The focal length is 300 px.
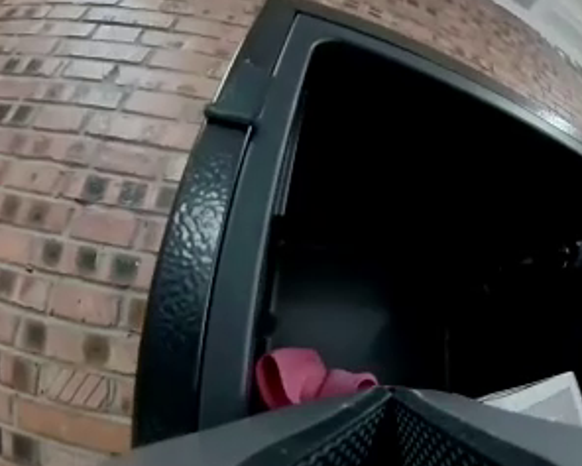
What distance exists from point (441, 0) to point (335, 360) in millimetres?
1299

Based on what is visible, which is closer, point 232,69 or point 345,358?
point 232,69

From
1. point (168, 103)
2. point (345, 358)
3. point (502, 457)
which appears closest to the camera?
point (502, 457)

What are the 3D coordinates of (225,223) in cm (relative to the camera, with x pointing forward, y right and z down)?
(10.8, -2.3, -0.3)

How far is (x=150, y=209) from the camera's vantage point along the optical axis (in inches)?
19.30

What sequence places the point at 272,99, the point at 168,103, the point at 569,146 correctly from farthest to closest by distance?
1. the point at 168,103
2. the point at 569,146
3. the point at 272,99

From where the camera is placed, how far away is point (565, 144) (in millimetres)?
170

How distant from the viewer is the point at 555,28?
1165mm

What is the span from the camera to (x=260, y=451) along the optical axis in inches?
2.69

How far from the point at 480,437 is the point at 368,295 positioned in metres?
0.378

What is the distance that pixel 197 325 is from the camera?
0.095m

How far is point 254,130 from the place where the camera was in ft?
0.405

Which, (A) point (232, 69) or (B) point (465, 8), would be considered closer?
(A) point (232, 69)

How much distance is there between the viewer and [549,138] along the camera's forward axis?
170 mm

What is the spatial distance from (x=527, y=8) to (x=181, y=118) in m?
2.003

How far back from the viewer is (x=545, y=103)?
817 millimetres

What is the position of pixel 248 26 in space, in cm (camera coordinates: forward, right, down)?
(65.4, -12.6, -48.4)

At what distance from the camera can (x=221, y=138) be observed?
0.119m

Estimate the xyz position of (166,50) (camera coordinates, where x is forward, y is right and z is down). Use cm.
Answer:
(59.8, -28.5, -38.1)

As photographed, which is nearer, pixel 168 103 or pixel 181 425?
pixel 181 425

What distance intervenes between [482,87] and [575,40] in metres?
2.296

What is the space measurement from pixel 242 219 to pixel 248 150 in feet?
0.096

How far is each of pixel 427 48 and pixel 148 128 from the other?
50.9 centimetres
